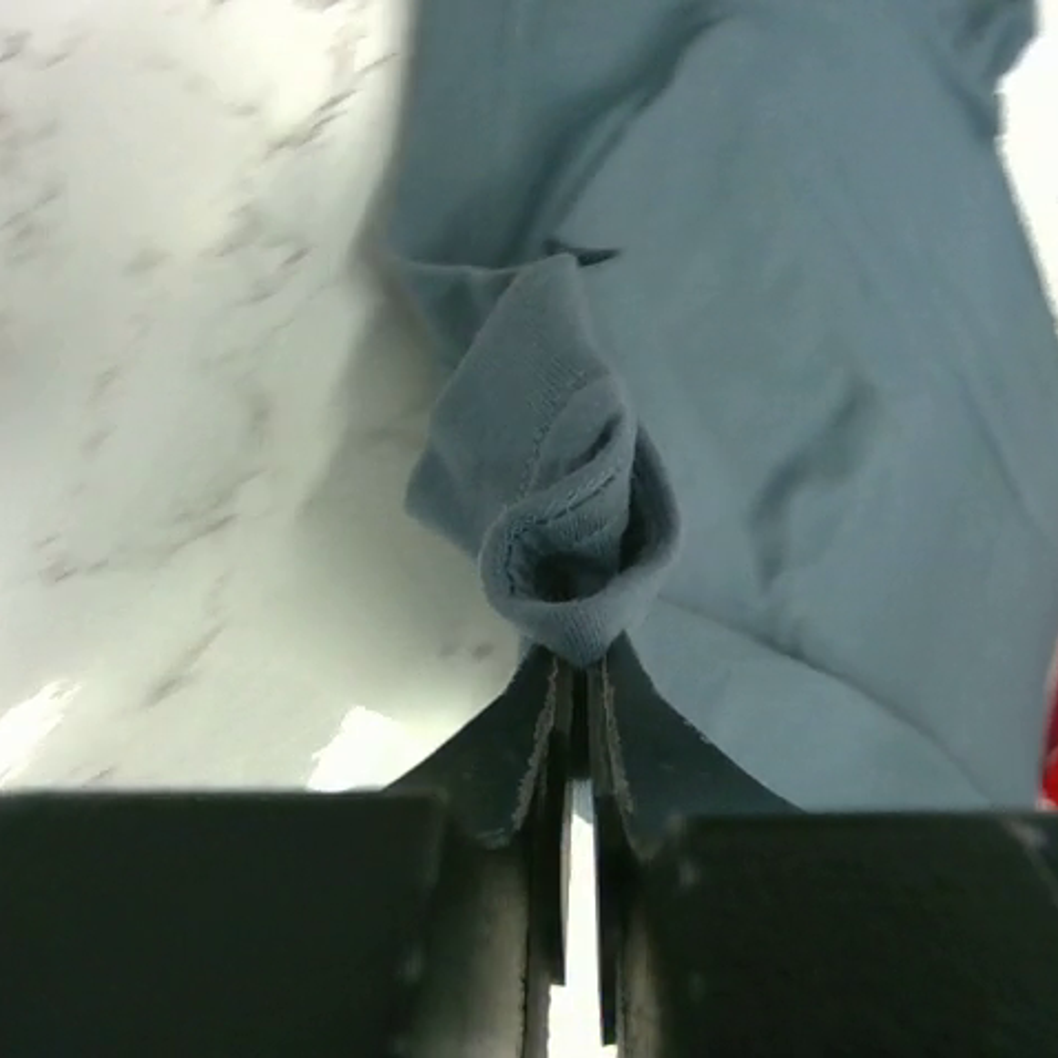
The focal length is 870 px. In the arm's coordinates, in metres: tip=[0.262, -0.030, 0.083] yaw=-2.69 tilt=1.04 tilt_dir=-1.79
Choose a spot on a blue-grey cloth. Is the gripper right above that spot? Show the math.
Blue-grey cloth: at (762, 430)
Spot straight below the gripper: (346, 586)
Gap right in the image ~ 0.173 m
Gap up in the image ~ 0.033 m
Image right, in the arm's axes = (cos(yaw), sin(yaw)) = (cos(-2.69), sin(-2.69)) = (-0.900, -0.436)
Image up, in the arm's axes = (-sin(yaw), cos(yaw)) = (0.436, -0.900)
Move = gap right * image right + gap up * image up = 0.173 * (-0.900, -0.436) + 0.033 * (0.436, -0.900) = (-0.141, -0.105) m
New position = tip + move = (0.262, -0.030) + (-0.141, -0.105) = (0.121, -0.135) m
Length of the move = sqrt((-0.141)**2 + (-0.105)**2) = 0.176 m
Lined up (within 0.02 m)? 0.176 >= 0.02, so no
